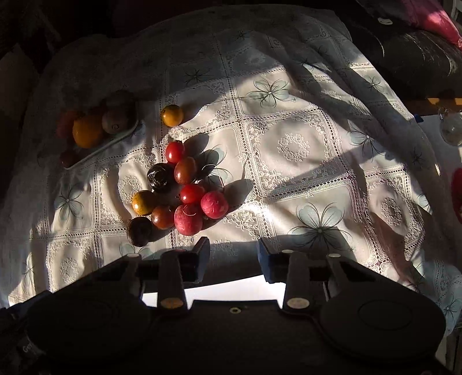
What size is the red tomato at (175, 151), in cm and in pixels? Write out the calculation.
Actual size: about 3.3 cm
Edge pixels: (175, 140), (175, 163)
Apparent size = 163 - 140 = 23 px
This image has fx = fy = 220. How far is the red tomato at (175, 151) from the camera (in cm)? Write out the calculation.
Depth = focal length * actual size / apparent size = 220 * 3.3 / 23 = 31.6 cm
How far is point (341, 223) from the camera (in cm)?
24.7
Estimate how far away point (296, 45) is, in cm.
45.9
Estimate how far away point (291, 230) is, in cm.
26.0
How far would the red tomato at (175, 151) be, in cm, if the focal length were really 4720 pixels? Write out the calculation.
Depth = focal length * actual size / apparent size = 4720 * 3.3 / 23 = 677.2 cm
